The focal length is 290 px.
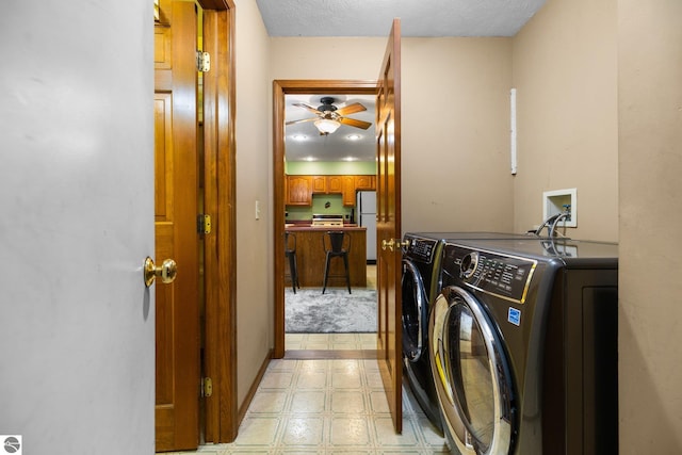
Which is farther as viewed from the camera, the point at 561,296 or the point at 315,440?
the point at 315,440

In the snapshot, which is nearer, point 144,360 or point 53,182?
point 53,182

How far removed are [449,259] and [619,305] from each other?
55 cm

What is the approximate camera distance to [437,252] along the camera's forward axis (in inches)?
49.8

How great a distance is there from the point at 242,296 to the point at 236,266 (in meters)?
0.20

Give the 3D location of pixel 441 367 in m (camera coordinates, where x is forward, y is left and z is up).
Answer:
(1.14, -0.40, -0.56)

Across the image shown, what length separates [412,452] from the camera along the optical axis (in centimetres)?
130

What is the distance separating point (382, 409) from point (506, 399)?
40.3 inches

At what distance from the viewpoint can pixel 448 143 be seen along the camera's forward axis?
7.13 ft

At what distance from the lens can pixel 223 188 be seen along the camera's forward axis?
4.31 feet

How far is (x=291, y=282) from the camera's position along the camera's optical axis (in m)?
4.33

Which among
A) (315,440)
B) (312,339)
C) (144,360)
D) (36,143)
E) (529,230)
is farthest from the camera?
(312,339)

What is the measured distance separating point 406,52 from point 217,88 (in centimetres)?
151

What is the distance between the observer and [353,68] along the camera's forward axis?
2.15 m

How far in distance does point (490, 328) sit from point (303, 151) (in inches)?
224

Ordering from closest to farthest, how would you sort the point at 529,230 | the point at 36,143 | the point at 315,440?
the point at 36,143
the point at 315,440
the point at 529,230

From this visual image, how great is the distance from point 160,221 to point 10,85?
1035mm

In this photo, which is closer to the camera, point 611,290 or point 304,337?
point 611,290

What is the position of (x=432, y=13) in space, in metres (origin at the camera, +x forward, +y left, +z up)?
(1.90, -0.60, 1.41)

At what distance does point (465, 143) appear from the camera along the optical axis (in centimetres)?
217

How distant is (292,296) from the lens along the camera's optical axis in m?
3.84

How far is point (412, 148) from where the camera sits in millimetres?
2170

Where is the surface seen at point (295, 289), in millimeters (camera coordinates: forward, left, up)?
(4098, 645, -881)
